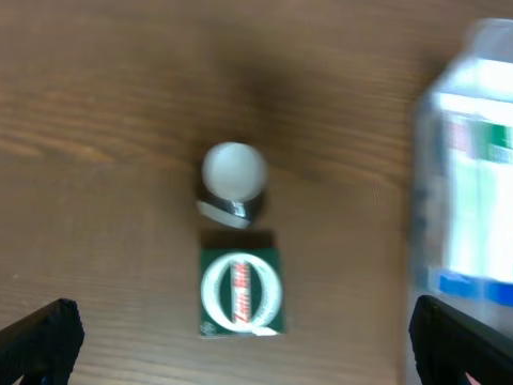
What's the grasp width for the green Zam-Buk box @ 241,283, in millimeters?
61
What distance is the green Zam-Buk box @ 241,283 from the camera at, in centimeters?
25.9
